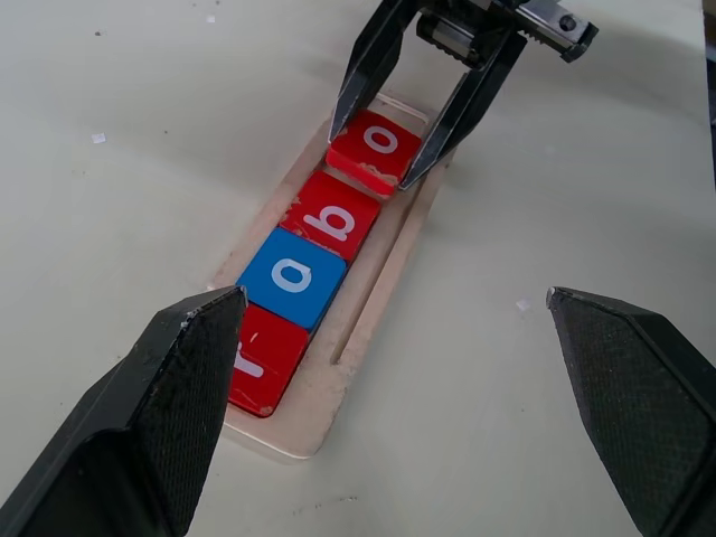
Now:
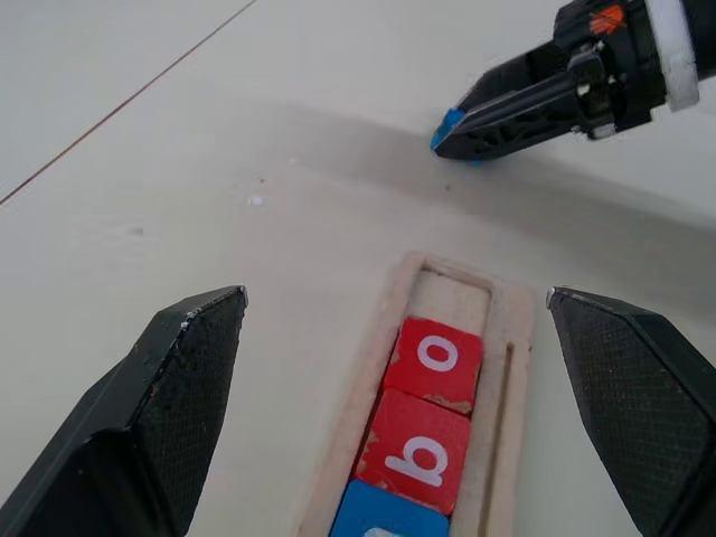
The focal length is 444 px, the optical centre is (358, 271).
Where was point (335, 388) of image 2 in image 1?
[274, 177]
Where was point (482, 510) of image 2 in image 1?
[379, 270]
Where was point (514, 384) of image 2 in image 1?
[425, 191]
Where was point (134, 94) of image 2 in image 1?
out of view
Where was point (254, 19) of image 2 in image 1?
out of view
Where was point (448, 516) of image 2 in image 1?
[350, 268]
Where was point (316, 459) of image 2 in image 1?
[251, 223]
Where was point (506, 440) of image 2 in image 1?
[409, 227]
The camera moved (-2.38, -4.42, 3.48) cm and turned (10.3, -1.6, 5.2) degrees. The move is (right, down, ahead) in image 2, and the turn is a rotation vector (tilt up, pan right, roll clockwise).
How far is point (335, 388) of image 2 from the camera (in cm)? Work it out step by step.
Same point in image 1: (274, 177)
Lens distortion: small
Corrected for the turn = (274, 177) rotated by (-10.3, 1.6, -5.2) degrees = (284, 266)
Parallax in y = 266 − 388 = -122 px
Pixels from centre = 266 − 271 = -5 px
Depth = (focal length × move down − pixels from centre × move ahead) / parallax = (444 × (-4.42) − (-5) × 3.48) / (-122) = (-1962.48 − (-17.4)) / (-122) = -1945.08 / (-122) = 15.9 cm
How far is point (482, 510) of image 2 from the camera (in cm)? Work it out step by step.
Same point in image 1: (379, 270)
Lens distortion: small
Corrected for the turn = (379, 270) rotated by (-10.3, 1.6, -5.2) degrees = (395, 348)
Parallax in y = 348 − 510 = -162 px
Pixels from centre = 348 − 271 = 77 px
Depth = (focal length × move down − pixels from centre × move ahead) / parallax = (444 × (-4.42) − 77 × 3.48) / (-162) = (-1962.48 − 267.96) / (-162) = -2230.44 / (-162) = 13.8 cm
